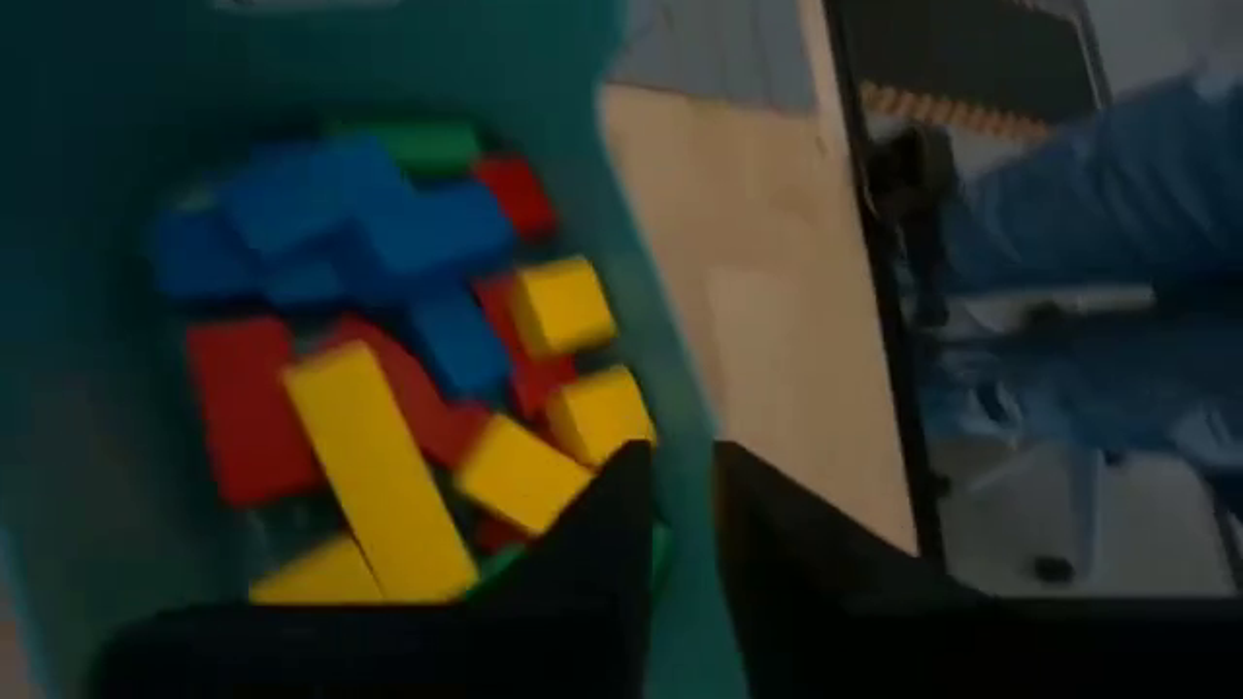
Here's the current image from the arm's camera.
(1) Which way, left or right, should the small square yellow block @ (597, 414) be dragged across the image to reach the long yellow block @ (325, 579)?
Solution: Left.
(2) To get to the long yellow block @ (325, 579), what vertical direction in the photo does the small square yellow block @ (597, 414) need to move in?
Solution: Down.
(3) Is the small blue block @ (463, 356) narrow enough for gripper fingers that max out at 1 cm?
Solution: No.
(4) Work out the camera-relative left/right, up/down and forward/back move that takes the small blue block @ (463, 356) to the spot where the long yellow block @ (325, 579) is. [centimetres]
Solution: 2.3 cm to the left, 5.9 cm down and 5.4 cm back.
